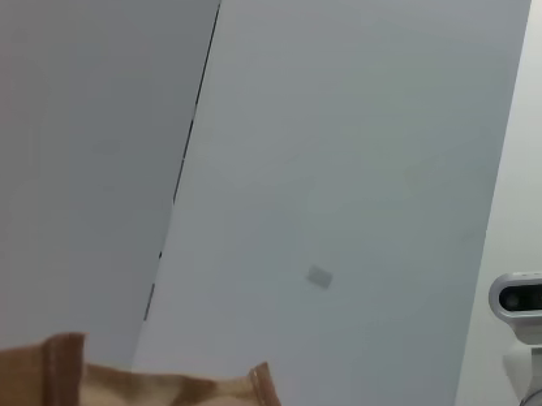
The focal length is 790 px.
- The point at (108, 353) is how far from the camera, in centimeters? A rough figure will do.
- 92 cm or so.
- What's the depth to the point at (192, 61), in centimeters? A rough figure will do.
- Close to 97 cm.
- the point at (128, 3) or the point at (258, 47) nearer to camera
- The point at (128, 3), it seems.
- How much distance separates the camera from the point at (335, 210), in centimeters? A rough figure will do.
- Around 100 cm.
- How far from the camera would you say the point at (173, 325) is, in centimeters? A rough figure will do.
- It's about 98 cm away.
